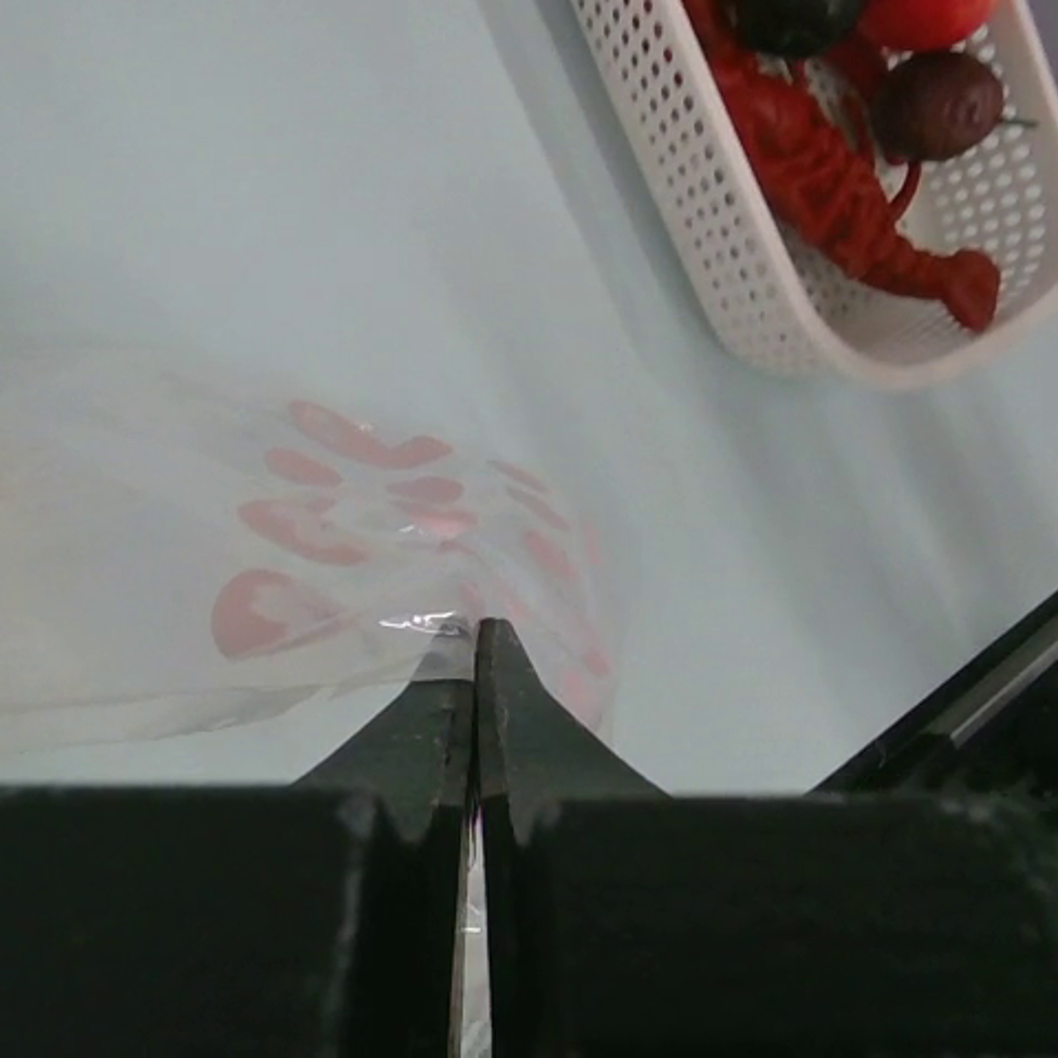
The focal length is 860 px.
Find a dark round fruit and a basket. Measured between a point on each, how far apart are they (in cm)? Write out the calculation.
Dark round fruit: pixel (942, 100), depth ≈ 46.5 cm
Basket: pixel (783, 309), depth ≈ 40.0 cm
Difference in the image plane ≈ 17.2 cm
Depth difference = 46.5 - 40.0 = 6.5 cm
Straight-line distance = √(difference in the image plane² + depth difference²) = √(17.2² + 6.5²) = 18.4 cm
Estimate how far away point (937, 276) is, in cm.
45.8
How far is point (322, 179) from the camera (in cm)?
38.7
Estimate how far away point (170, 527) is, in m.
0.347
